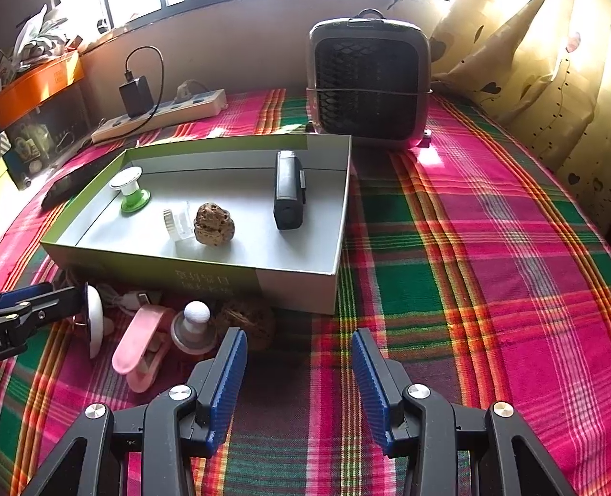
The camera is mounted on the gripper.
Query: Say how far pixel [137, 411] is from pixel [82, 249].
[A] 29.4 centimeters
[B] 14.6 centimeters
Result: B
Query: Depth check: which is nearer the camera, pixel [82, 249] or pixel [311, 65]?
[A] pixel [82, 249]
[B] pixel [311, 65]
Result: A
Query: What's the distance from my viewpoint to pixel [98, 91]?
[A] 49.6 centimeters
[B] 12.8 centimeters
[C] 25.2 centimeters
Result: A
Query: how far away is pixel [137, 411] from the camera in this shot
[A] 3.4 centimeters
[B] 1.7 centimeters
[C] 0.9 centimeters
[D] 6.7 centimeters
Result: D
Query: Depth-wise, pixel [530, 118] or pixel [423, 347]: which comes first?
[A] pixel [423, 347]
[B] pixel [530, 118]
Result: A
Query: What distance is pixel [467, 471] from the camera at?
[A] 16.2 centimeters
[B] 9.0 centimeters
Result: B
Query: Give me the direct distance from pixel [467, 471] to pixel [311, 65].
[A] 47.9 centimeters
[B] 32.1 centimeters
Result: B
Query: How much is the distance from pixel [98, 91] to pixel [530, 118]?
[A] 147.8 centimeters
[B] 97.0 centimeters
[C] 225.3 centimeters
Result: B
